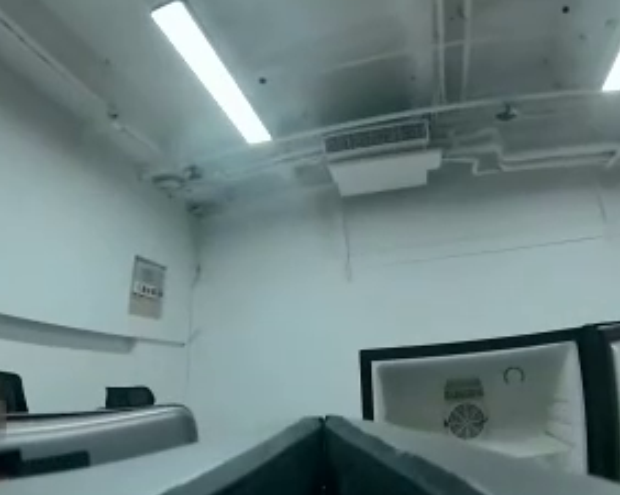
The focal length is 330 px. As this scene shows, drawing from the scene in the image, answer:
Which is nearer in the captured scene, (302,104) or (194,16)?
(194,16)

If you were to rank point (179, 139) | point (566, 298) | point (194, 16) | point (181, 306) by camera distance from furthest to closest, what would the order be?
point (181, 306) → point (179, 139) → point (566, 298) → point (194, 16)

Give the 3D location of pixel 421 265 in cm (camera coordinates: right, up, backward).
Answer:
(99.2, -15.5, -286.1)

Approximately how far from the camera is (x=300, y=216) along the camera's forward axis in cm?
336.5

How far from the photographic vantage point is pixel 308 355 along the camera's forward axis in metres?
2.892

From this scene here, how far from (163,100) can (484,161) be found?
2.721 m

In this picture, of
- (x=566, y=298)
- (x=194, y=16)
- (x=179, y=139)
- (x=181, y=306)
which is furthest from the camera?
(x=181, y=306)

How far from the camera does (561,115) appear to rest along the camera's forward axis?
2496mm

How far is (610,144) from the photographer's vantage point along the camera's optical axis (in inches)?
81.66

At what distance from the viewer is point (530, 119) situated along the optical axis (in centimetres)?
260.8

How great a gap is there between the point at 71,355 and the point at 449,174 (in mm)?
3537

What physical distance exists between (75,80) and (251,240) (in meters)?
2.145

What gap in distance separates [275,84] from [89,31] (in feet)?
4.632

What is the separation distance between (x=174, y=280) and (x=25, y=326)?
5.046 ft

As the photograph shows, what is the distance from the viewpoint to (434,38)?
2.034 metres

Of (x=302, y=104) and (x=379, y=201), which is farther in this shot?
(x=379, y=201)

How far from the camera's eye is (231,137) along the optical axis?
2.914 metres

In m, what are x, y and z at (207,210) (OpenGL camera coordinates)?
(-1.181, 0.435, -3.748)

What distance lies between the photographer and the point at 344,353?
2812 millimetres

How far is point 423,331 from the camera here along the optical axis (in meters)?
2.680

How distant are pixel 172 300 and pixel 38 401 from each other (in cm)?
155.5

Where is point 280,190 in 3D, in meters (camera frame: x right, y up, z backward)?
(-0.321, 0.616, -3.536)

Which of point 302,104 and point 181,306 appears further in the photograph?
point 181,306
